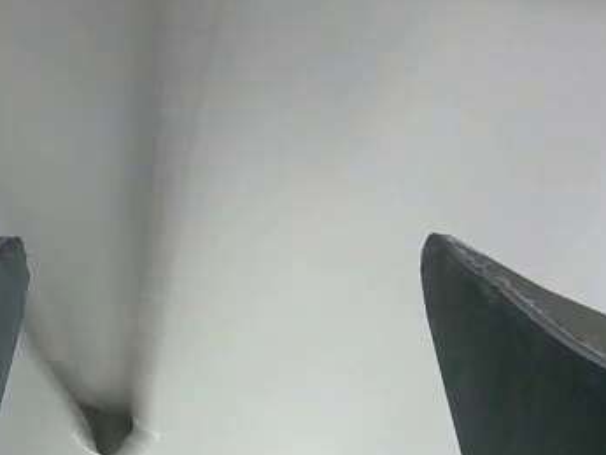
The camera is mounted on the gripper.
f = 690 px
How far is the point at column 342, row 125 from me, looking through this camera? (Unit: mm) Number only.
231
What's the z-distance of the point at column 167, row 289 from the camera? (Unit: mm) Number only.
244
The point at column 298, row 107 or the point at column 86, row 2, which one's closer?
point at column 86, row 2
